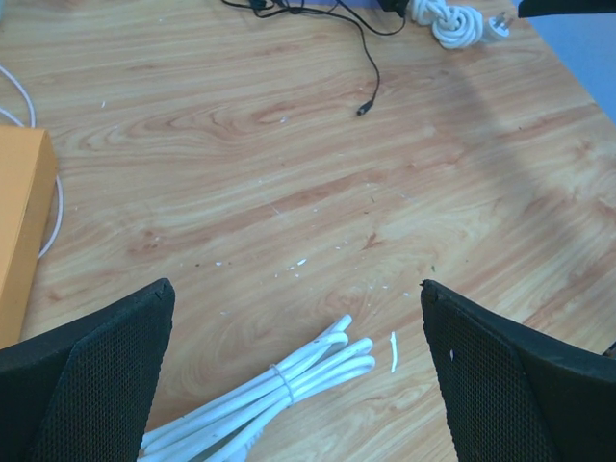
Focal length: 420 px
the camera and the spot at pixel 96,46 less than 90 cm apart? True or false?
True
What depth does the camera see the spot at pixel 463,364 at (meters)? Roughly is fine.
Approx. 0.11 m
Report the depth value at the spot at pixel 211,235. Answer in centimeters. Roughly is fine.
Approx. 34 cm
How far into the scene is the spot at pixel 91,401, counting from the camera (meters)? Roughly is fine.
Approx. 0.09 m
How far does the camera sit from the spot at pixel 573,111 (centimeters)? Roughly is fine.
Approx. 62 cm
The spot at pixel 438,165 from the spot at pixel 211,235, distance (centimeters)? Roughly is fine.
Approx. 27 cm
